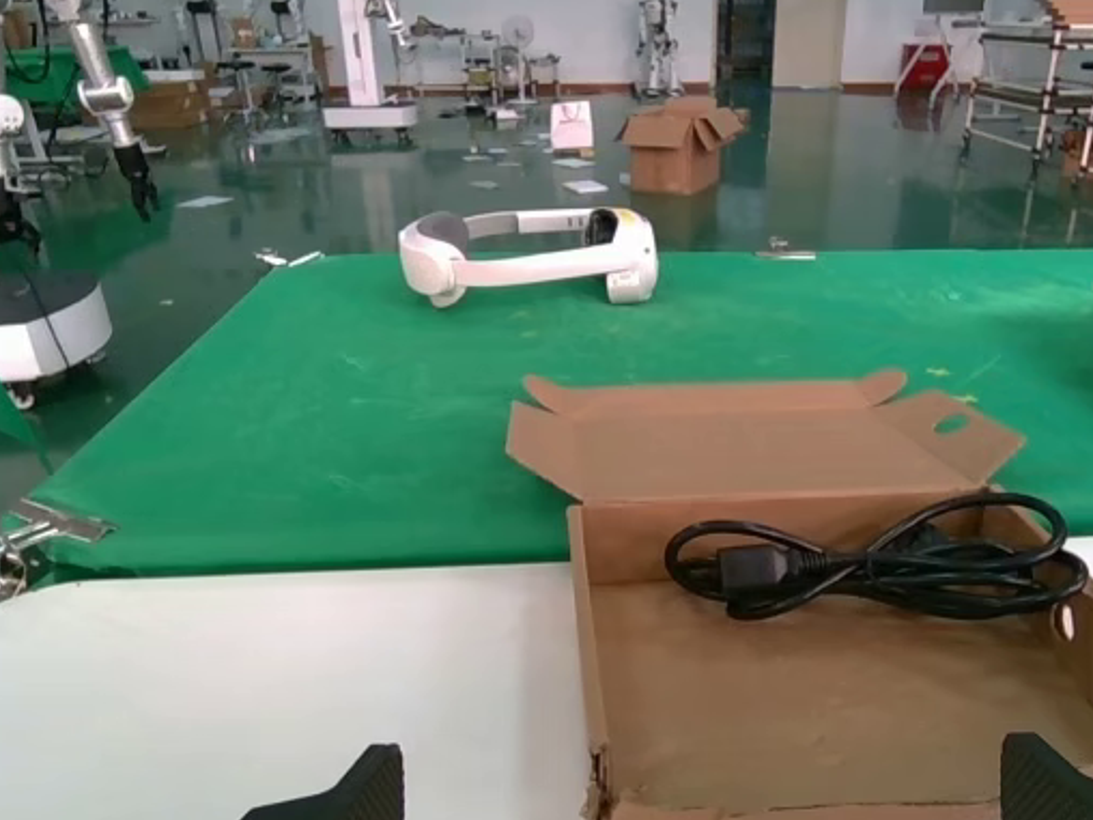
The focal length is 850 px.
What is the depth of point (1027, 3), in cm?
582.9
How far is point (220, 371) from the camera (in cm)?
68.7
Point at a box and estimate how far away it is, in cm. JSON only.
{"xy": [842, 717], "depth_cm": 34.6}
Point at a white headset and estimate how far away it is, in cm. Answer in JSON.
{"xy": [618, 250], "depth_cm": 82.5}
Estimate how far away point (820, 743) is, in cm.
33.4
